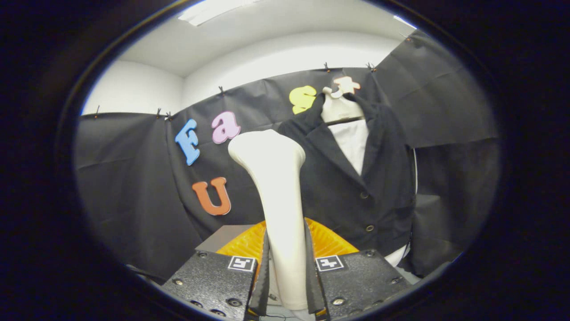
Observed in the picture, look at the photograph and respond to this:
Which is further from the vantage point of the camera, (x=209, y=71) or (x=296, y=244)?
(x=209, y=71)

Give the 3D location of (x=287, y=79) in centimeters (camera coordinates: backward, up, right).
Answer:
(-82.5, 64.8, -1.1)

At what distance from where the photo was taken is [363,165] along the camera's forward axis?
13.53 inches

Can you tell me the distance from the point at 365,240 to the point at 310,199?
0.756ft

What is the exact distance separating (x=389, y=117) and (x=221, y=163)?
91.6 cm

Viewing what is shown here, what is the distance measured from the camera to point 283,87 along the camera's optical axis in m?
0.83

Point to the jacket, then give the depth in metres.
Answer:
[356, 183], 0.334 metres

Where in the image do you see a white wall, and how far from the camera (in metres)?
[276,57], 0.853 metres

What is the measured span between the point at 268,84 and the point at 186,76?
117.8 centimetres

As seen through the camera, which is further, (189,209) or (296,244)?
(189,209)

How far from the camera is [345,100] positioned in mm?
394

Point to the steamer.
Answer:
[278,196]

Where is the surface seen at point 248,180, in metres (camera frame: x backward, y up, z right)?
(-0.849, -0.125, -0.250)

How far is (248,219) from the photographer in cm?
85.3

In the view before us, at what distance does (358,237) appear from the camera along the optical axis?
31.6cm

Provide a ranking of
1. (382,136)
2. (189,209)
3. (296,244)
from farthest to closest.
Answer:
1. (189,209)
2. (382,136)
3. (296,244)

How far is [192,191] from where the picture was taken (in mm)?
864

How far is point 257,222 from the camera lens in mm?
850

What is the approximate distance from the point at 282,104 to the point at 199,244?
1354mm

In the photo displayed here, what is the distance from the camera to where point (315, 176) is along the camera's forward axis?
0.36 metres
